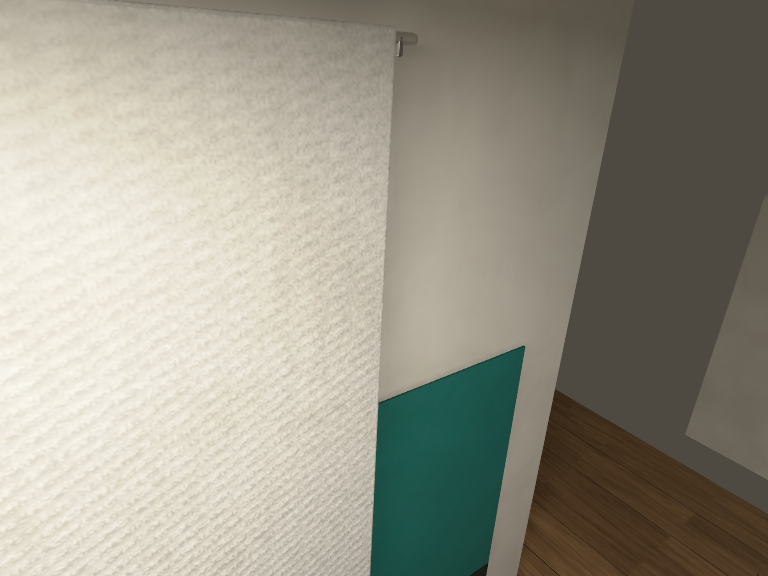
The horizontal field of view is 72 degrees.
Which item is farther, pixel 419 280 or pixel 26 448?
pixel 419 280

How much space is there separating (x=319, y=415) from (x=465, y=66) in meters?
0.890

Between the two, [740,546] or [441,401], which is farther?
[740,546]

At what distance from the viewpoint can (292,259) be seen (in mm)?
961

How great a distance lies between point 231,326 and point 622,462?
3.142 metres

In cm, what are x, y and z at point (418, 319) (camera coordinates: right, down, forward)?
(9.8, 8.9, 149.9)

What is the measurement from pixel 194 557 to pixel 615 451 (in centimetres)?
304.8

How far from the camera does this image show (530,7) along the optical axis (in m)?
1.341

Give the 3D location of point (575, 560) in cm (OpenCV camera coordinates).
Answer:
(95.7, 136.2, 264.5)

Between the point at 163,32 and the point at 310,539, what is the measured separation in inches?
43.19

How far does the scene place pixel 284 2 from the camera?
3.218 ft

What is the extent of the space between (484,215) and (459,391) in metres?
0.585

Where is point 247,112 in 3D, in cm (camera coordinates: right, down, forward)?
(-21.2, -27.2, 82.0)

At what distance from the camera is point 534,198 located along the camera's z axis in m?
1.619

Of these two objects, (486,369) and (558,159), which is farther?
(486,369)

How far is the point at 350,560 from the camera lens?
1384 mm

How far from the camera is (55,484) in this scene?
84.5cm

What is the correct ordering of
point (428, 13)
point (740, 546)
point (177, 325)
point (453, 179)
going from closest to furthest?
1. point (177, 325)
2. point (428, 13)
3. point (453, 179)
4. point (740, 546)

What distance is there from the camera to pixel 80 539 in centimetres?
90.5

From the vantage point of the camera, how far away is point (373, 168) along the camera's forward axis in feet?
3.270

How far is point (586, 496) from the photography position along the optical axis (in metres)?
3.044

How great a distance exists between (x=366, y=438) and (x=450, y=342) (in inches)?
18.91

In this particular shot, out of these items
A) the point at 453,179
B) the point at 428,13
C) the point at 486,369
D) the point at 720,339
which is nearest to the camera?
the point at 428,13
